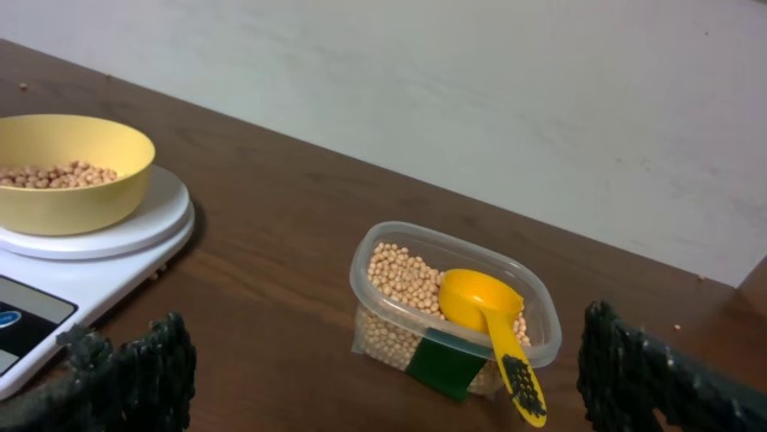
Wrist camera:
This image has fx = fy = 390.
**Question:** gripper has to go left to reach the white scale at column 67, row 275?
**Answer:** yep

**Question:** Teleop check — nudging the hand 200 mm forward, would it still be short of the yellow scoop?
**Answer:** nope

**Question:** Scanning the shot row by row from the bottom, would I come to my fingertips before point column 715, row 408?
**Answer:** nope

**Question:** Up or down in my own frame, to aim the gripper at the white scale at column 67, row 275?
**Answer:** down

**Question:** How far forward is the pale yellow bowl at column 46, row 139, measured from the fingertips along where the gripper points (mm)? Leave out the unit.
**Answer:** 232

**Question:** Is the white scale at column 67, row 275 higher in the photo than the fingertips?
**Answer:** yep

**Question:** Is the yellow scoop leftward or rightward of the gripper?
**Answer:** right

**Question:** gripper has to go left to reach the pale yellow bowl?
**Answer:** yep

